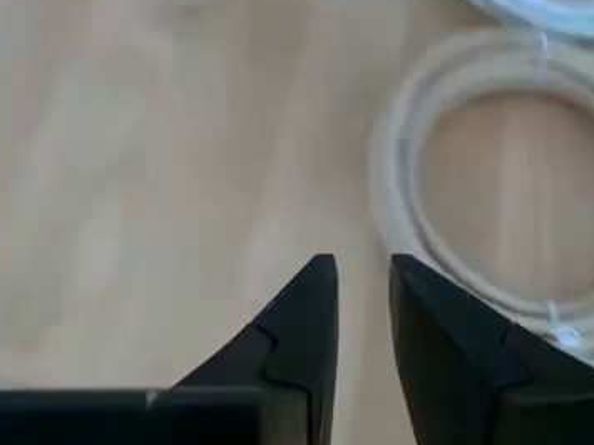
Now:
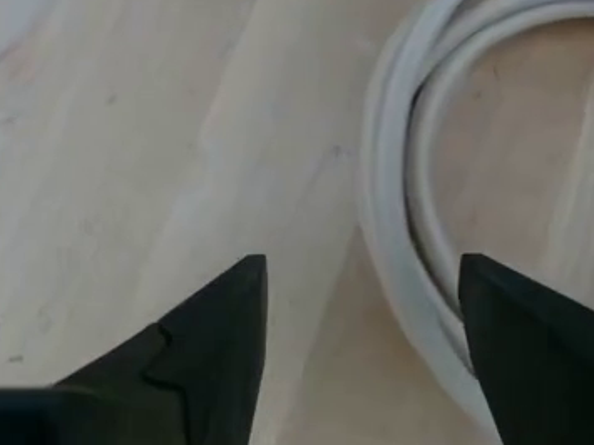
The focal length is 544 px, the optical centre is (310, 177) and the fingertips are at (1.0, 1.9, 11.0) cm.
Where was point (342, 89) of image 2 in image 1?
[351, 153]
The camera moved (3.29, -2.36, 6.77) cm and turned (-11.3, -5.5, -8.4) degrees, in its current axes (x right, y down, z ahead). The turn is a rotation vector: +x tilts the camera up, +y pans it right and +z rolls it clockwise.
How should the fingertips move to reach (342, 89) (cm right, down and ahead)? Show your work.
Match in image 1: (351, 153)
Lens distortion: small
Corrected for the turn = (351, 153) rotated by (11.3, 5.5, 8.4) degrees = (417, 53)
Shift in x = 417 - 342 = 75 px
Pixels from centre = 417 - 310 = 107 px
Depth = (focal length × move right - pixels from centre × move ahead) / shift = (544 × 3.29 - 107 × 6.77) / 75 = (1789.76 - 724.39) / 75 = 1065.37 / 75 = 14.2 cm
Right of the camera = (x - centre x) × depth / focal length = (342 - 310) × 14.2 / 544 = 0.8 cm
Down from the camera = (y - centre y) × depth / focal length = (89 - 177) × 14.2 / 544 = -2.3 cm
From the fingertips = (right, down, depth) - fingertips = (0.8, -2.3, 14.2) - (1.0, 1.9, 11.0) = (-0.2, -4.2, 3.2) cm
Would closing now pinch that exact spot? no
